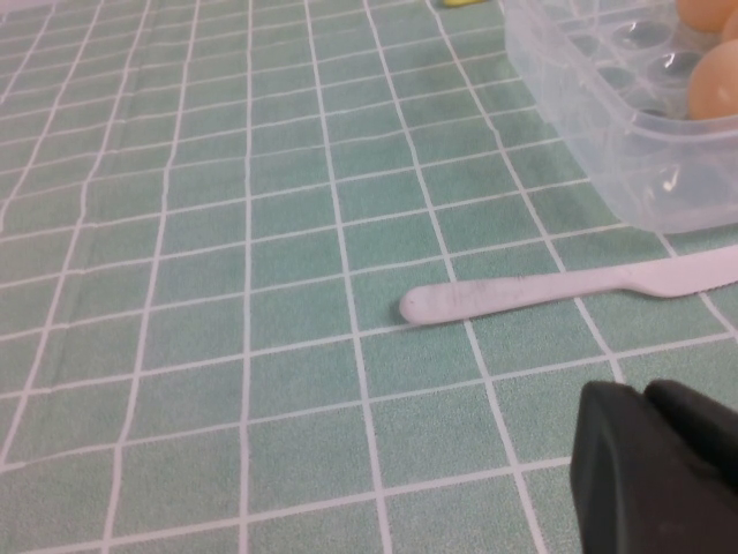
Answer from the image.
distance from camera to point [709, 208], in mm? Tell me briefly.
The depth of point [709, 208] is 312 millimetres.
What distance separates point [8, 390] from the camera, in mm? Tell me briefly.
Looking through the camera, point [8, 390] is about 320 millimetres away.
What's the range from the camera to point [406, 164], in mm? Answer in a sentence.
From where the picture was taken, point [406, 164] is about 404 millimetres away.
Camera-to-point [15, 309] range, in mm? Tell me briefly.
Point [15, 309] lies at roughly 362 millimetres from the camera.
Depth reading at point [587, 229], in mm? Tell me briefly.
The depth at point [587, 229] is 337 millimetres.
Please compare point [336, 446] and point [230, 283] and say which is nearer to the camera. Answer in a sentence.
Of point [336, 446] and point [230, 283], the one in front from the camera's view is point [336, 446].
